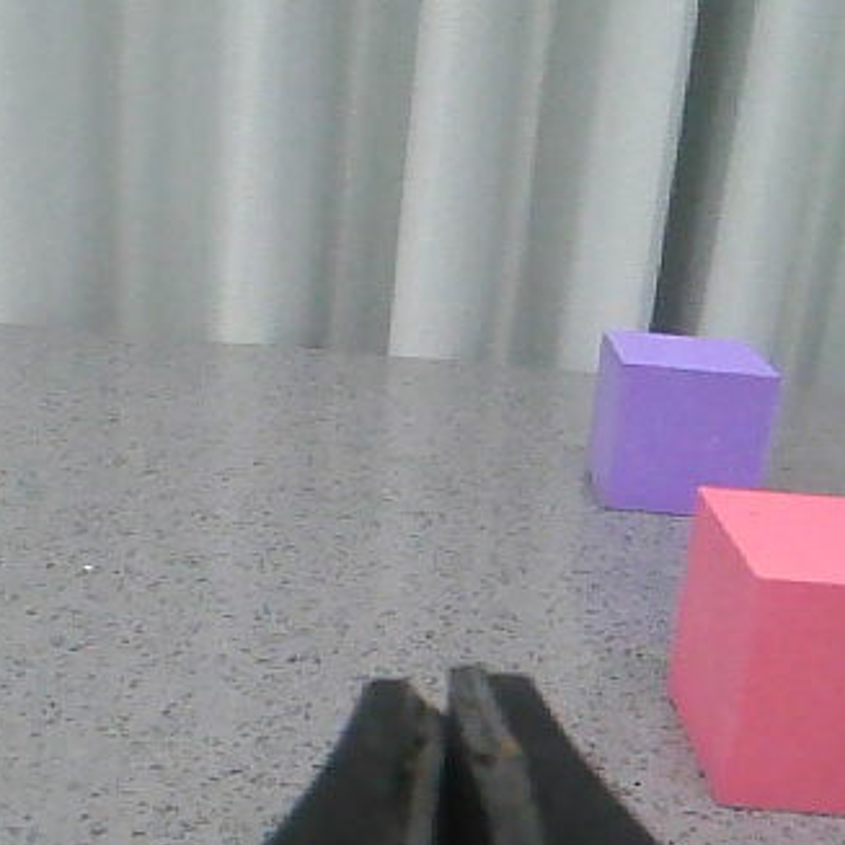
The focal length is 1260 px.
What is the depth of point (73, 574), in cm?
39.7
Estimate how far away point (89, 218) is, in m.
0.712
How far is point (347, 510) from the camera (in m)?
0.472
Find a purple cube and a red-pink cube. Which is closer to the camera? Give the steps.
Purple cube: at (683, 401), depth: about 48.4 cm
Red-pink cube: at (838, 631), depth: about 29.1 cm
Compare the depths: 29.1 < 48.4
Closer to the camera: red-pink cube
